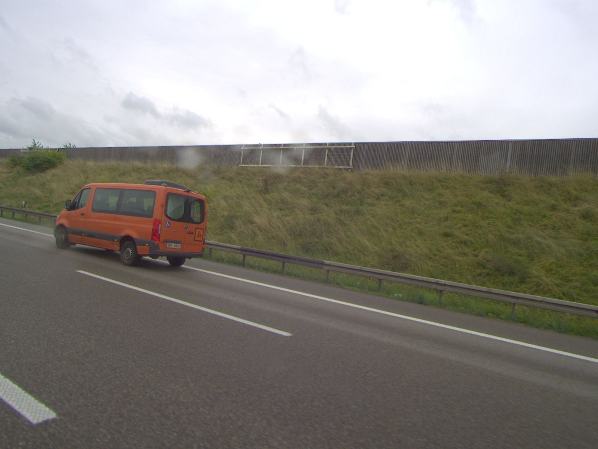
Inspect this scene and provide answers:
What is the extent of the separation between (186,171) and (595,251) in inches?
1148

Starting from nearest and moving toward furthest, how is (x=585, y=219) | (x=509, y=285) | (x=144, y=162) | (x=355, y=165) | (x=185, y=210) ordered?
(x=185, y=210)
(x=509, y=285)
(x=585, y=219)
(x=355, y=165)
(x=144, y=162)

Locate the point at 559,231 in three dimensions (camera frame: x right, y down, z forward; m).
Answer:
(11.20, 0.31, 15.93)

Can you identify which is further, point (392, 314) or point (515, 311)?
point (515, 311)

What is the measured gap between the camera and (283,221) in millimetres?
21336

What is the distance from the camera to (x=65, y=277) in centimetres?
776

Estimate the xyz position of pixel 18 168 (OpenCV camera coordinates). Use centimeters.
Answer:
(-3708, -707, 4878)

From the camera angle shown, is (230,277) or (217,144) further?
(217,144)

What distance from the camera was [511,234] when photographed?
1644 cm

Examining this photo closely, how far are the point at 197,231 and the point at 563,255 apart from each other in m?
14.1

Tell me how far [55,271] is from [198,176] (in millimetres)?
24117

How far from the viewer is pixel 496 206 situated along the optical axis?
18.5 metres

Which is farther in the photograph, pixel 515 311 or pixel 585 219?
pixel 585 219

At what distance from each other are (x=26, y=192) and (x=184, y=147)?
55.3 ft

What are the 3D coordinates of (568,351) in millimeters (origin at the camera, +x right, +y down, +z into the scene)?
(5275, 2392, 7199)

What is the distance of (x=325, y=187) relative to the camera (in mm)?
24620

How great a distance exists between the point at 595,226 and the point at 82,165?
153 ft

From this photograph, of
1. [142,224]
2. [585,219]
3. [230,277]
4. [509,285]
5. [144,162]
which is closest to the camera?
[142,224]

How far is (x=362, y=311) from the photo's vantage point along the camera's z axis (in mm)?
8495

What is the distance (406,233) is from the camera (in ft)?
59.3

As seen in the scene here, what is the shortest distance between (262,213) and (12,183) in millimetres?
37132

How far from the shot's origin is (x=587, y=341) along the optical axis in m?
8.57

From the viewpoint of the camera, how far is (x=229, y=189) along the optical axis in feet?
89.5
